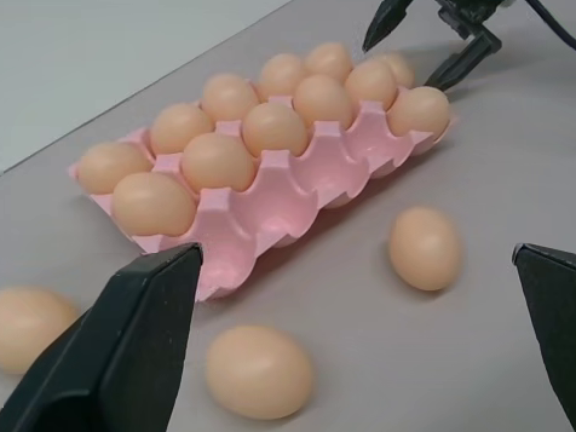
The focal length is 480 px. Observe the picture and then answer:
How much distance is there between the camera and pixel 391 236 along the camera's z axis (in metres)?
0.254

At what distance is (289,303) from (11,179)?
209mm

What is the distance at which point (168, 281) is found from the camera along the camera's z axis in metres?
0.083

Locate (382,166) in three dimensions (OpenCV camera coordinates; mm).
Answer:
(57, -30, 284)

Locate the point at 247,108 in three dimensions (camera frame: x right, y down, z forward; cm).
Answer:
(-2.6, -7.1, 32.0)

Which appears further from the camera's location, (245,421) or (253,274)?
(253,274)

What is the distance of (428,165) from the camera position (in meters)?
0.333

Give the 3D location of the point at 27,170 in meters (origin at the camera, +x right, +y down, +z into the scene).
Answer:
(-0.175, -0.031, 0.329)

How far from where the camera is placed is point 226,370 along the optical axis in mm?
193

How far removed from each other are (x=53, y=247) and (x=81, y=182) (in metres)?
0.042

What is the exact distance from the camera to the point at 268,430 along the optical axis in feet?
0.661

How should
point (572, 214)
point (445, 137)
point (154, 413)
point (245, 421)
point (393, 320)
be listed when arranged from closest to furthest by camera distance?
1. point (154, 413)
2. point (245, 421)
3. point (393, 320)
4. point (572, 214)
5. point (445, 137)

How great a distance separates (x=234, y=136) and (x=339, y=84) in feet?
0.281

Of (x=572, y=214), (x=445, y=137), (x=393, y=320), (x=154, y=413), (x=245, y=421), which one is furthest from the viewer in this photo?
(x=445, y=137)

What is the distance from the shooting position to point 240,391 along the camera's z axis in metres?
0.191

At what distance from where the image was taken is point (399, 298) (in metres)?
0.251

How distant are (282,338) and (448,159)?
0.202m

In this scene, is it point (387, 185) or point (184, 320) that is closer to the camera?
point (184, 320)

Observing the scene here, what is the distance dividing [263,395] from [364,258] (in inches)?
4.28

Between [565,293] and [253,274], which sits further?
[253,274]

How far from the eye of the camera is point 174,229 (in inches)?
9.99

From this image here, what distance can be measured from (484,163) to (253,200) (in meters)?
0.172

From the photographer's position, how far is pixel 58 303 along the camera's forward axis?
22.3 centimetres
